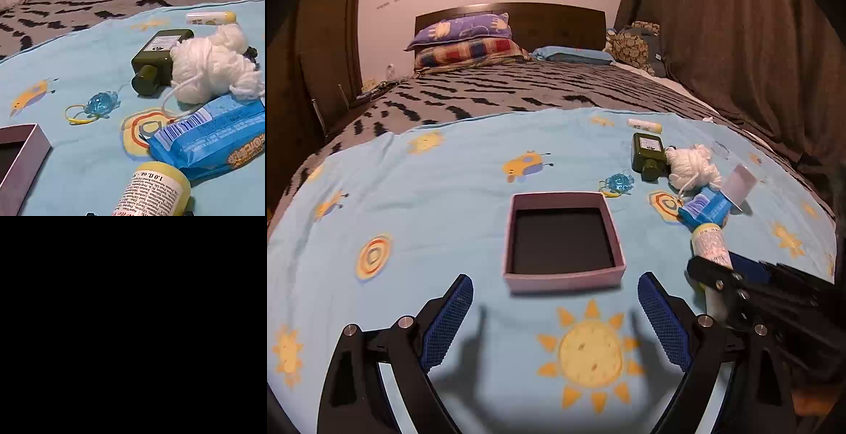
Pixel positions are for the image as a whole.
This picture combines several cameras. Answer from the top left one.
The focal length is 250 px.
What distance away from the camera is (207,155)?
0.123 metres

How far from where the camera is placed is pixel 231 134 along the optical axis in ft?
0.422

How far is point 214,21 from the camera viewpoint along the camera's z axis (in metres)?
0.298

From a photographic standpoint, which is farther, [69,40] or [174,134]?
[69,40]

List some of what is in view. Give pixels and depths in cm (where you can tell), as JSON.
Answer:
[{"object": "blue plastic snack packet", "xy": [215, 132], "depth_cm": 13.2}, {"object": "dark green glass bottle", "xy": [158, 60]}]

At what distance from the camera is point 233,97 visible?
0.493 feet

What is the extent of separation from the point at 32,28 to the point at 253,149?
2.022 ft

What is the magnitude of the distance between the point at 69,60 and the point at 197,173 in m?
0.240

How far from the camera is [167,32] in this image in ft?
0.774

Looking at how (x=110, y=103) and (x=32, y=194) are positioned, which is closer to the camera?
(x=32, y=194)

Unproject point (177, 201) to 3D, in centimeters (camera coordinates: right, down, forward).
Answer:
(2.0, 4.1, 10.3)

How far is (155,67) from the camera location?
200 millimetres

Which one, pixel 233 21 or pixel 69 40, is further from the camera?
pixel 69 40

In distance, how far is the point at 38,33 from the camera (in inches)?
20.49

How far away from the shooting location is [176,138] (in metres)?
0.138

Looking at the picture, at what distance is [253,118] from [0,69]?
0.401 m

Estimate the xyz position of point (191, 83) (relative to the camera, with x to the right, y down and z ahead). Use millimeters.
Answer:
(38, -17, 162)
